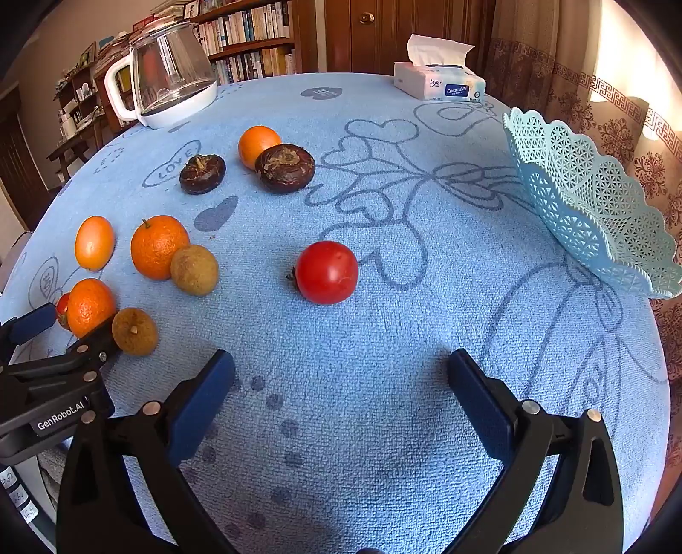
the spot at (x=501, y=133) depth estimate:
24.4 cm
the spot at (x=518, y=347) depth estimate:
10.6 cm
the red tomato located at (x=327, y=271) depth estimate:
11.0 cm
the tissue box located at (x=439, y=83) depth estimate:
27.6 cm
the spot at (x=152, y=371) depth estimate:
10.3 cm
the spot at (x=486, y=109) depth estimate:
29.4 cm
